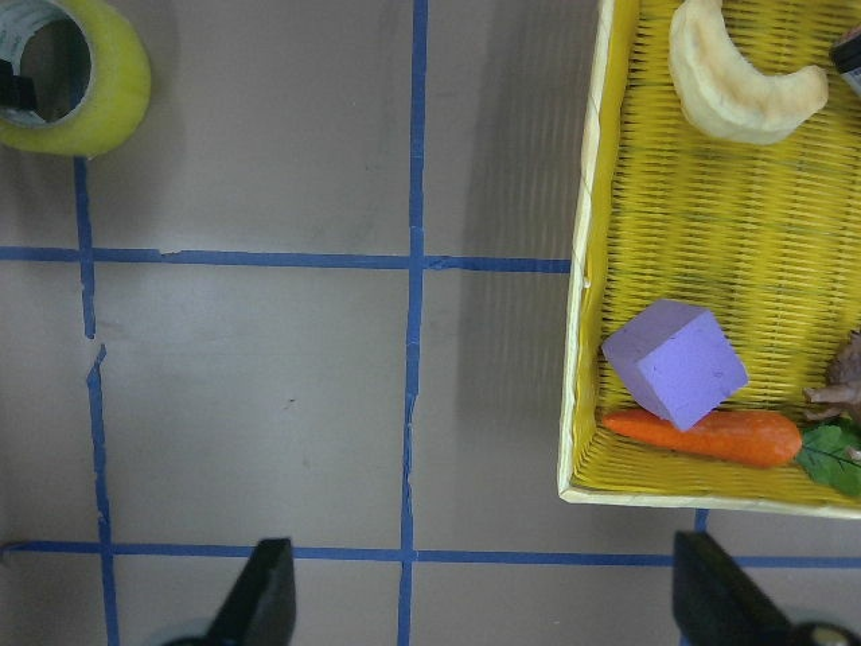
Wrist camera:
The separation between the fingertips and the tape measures 39.4 cm.
